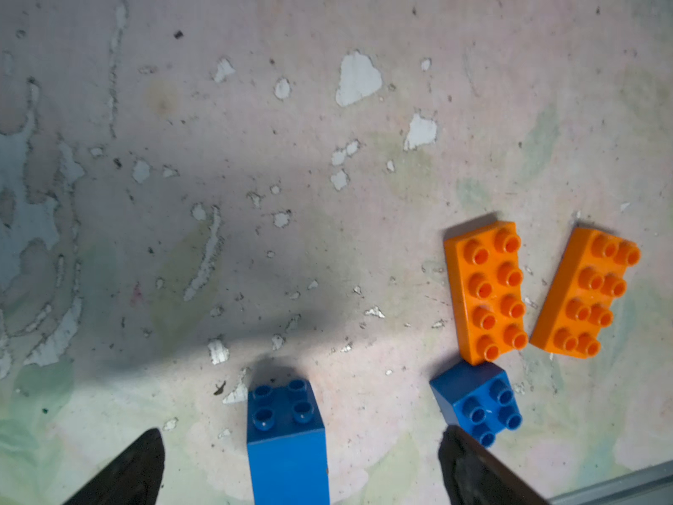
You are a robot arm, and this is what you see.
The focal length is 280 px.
Sweeping your gaze down the frame from its upper edge, which would you notice first, the small orange studded plastic brick at (486,276) or the small blue lego at (475,398)?
Answer:
the small orange studded plastic brick
Compared with the spot now at the image centre, does the small orange studded plastic brick at (486,276) slip out of the picture earlier or later when the camera turns right?
Answer:
later
